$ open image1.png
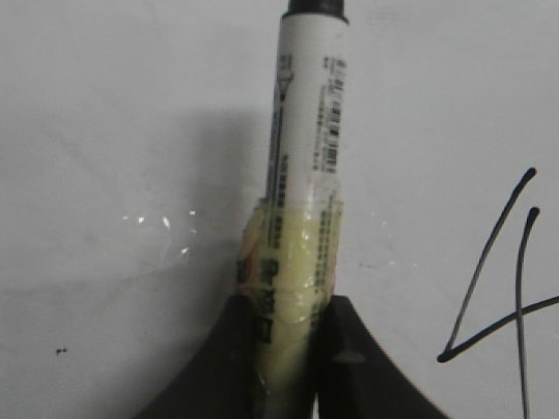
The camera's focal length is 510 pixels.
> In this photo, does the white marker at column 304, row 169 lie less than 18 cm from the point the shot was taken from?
Yep
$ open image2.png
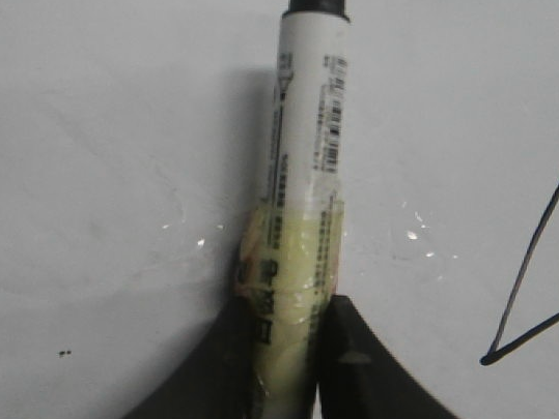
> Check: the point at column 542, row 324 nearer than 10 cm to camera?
Nope
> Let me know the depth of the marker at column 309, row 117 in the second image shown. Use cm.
9.9
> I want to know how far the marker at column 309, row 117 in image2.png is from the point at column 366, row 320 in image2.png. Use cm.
4.2
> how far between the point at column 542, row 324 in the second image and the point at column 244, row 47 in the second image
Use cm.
12.4
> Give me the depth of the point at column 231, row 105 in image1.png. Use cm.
14.5
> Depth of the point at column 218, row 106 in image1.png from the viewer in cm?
14.4
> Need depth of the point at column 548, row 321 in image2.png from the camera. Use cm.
16.3
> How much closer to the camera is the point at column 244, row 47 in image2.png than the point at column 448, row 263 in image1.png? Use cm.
3.7
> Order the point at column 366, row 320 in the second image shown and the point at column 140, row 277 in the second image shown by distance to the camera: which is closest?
point at column 366, row 320 in the second image shown
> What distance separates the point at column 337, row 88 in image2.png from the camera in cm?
10.1
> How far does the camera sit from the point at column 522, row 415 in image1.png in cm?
18.2
